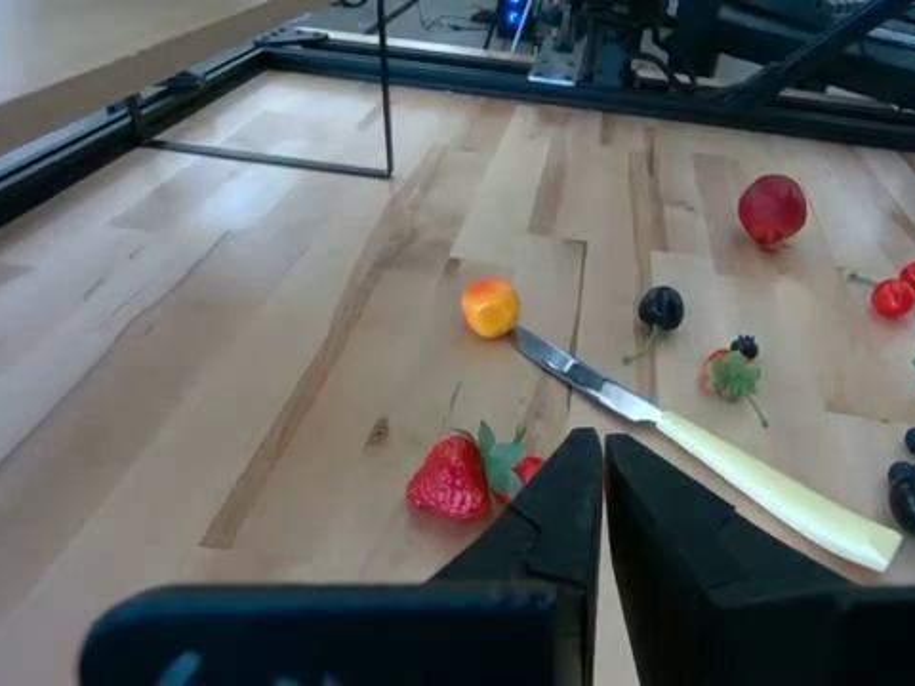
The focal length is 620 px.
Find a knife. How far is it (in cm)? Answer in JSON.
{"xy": [839, 530], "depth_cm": 24.5}
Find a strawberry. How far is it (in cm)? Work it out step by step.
Position in the image: (447, 488)
Edge pixels: (447, 437), (447, 517)
Apparent span = 517 − 437 = 80 px
Actual span ≈ 3.1 cm
Distance = focal length × actual span / apparent span = 620 × 3.1 / 80 = 24.0 cm
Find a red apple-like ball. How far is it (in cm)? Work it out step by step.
Position in the image: (772, 210)
Edge pixels: (748, 233), (798, 184)
Apparent span = √((798 − 748)² + (233 − 184)²) = 70 px
Actual span ≈ 4.7 cm
Distance = focal length × actual span / apparent span = 620 × 4.7 / 70 = 41.6 cm
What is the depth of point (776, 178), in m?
0.438
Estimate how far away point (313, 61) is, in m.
0.656
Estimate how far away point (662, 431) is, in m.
0.289
